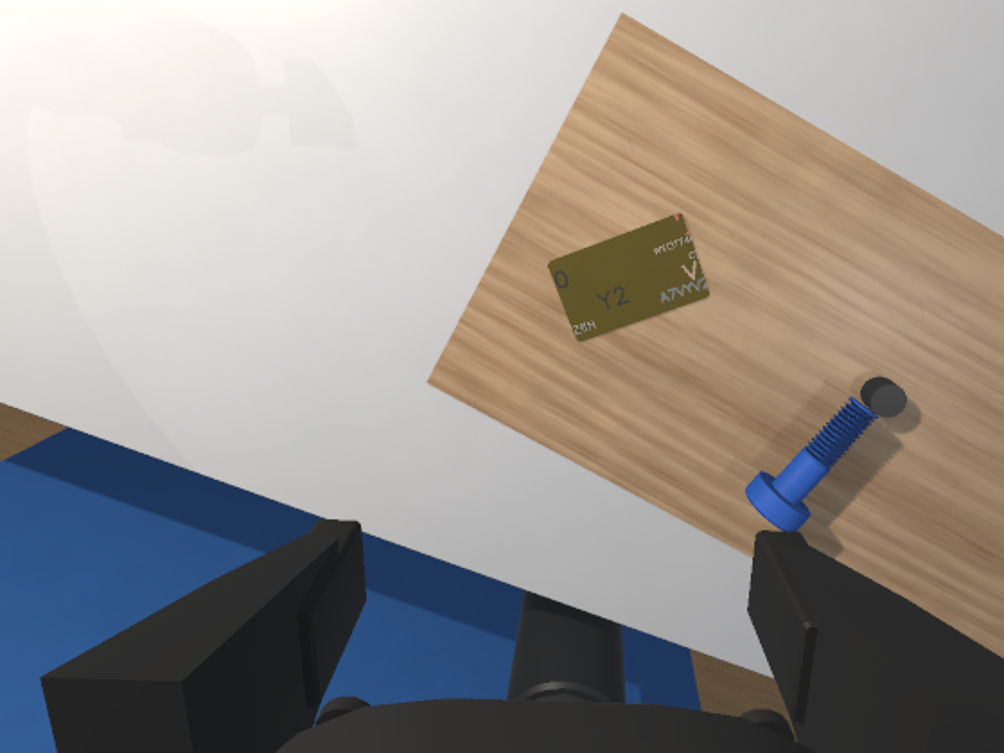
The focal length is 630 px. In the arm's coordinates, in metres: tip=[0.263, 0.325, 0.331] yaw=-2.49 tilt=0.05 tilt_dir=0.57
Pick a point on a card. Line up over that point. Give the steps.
Card: at (629, 277)
Where the gripper would land: (584, 272)
Error right in the picture ≈ 0.027 m
Error up in the picture ≈ -0.003 m
Picture right, in the arm's axes = (cos(yaw), sin(yaw)) = (cos(-2.49), sin(-2.49)) = (-0.795, -0.606)
Picture up, in the arm's axes = (-sin(yaw), cos(yaw)) = (0.606, -0.795)
Move = error right · picture right + error up · picture up = 0.027 · (-0.795, -0.606) + (-0.003) · (0.606, -0.795) = (-0.023, -0.014) m
Goal = tip + move = (0.263, 0.325) + (-0.023, -0.014) = (0.240, 0.311) m
Distance to move = √((-0.023)² + (-0.014)²) = 0.027 m
Already lined up (within 0.02 m)? 0.027 ≥ 0.02, so no
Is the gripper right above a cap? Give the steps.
Cap: at (884, 398)
Where the gripper would land: (584, 272)
Error right in the picture ≈ 0.180 m
Error up in the picture ≈ -0.068 m
Picture right, in the arm's axes = (cos(yaw), sin(yaw)) = (cos(-2.49), sin(-2.49)) = (-0.795, -0.606)
Picture up, in the arm's axes = (-sin(yaw), cos(yaw)) = (0.606, -0.795)
Move = error right · picture right + error up · picture up = 0.180 · (-0.795, -0.606) + (-0.068) · (0.606, -0.795) = (-0.184, -0.055) m
Goal = tip + move = (0.263, 0.325) + (-0.184, -0.055) = (0.079, 0.270) m
Distance to move = √((-0.184)² + (-0.055)²) = 0.192 m
Lined up (within 0.02 m)? 0.192 ≥ 0.02, so no
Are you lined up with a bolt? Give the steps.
Bolt: at (807, 469)
Where the gripper would land: (584, 272)
Error right in the picture ≈ 0.136 m
Error up in the picture ≈ -0.112 m
Picture right, in the arm's axes = (cos(yaw), sin(yaw)) = (cos(-2.49), sin(-2.49)) = (-0.795, -0.606)
Picture up, in the arm's axes = (-sin(yaw), cos(yaw)) = (0.606, -0.795)
Move = error right · picture right + error up · picture up = 0.136 · (-0.795, -0.606) + (-0.112) · (0.606, -0.795) = (-0.176, 0.007) m
Goal = tip + move = (0.263, 0.325) + (-0.176, 0.007) = (0.087, 0.332) m
Distance to move = √((-0.176)² + 0.007²) = 0.176 m
Lined up (within 0.02 m)? 0.176 ≥ 0.02, so no
